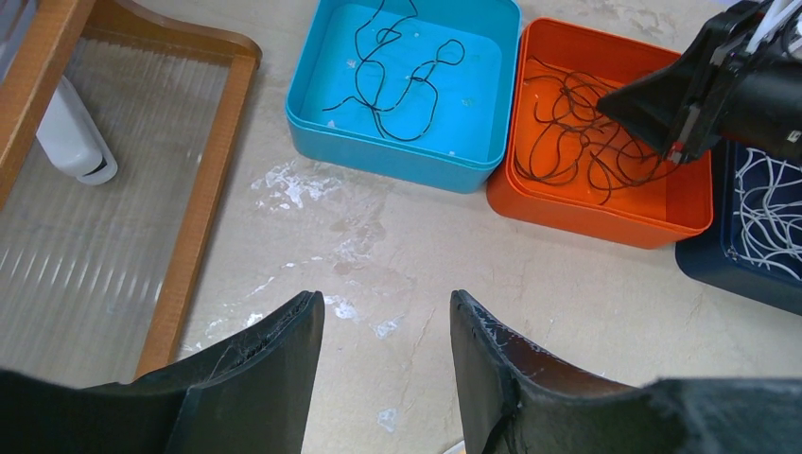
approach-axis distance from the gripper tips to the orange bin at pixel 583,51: 0.33 metres.
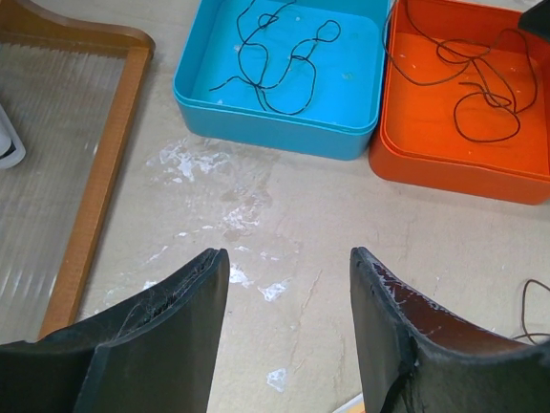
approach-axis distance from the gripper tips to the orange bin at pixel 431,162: 0.17 metres.
